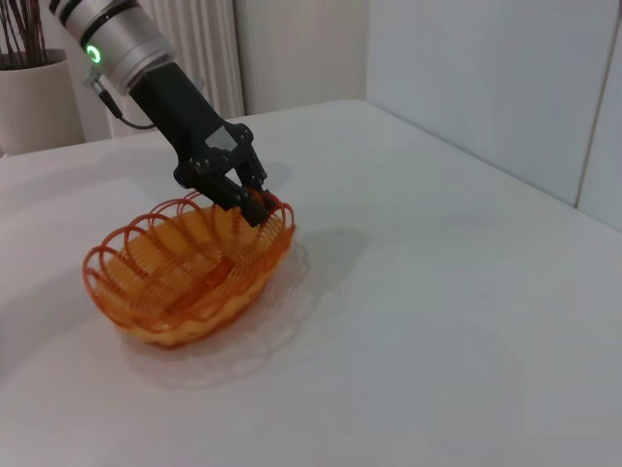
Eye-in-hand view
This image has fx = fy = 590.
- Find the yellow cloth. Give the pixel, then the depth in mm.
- No yellow cloth in this image.
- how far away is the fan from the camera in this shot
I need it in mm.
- Fan not found.
